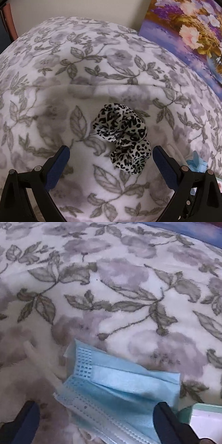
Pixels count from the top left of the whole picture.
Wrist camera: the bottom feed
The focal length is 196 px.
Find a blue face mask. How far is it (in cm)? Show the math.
Position in the image: (116, 397)
Edge pixels: (102, 440), (128, 361)
Size in the image = sqrt((128 - 102)^2 + (440 - 361)^2) = 83 px
Physical size ≈ 5.7 cm
Depth = focal length * physical size / size in the image = 196 * 5.7 / 83 = 13.5 cm
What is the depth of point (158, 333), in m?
0.183
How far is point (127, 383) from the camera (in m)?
0.131
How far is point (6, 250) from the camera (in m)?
0.259
